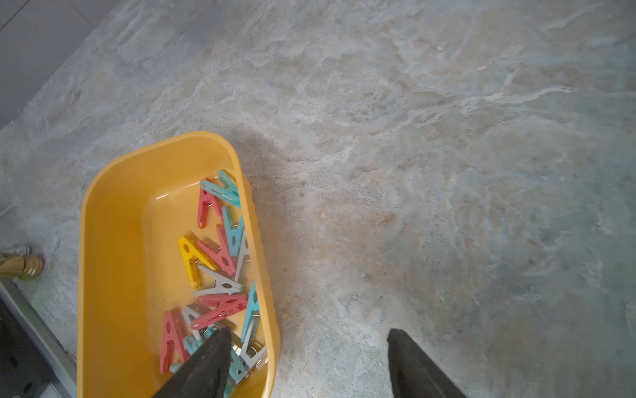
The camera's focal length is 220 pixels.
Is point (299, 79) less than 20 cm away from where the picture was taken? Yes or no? No.
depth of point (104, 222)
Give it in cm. 23.2 cm.
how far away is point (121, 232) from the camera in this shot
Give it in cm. 24.6 cm.
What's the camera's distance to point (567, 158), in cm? 23.1 cm.
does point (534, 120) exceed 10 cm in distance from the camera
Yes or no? Yes.
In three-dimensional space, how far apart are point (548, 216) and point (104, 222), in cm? 45.0 cm.
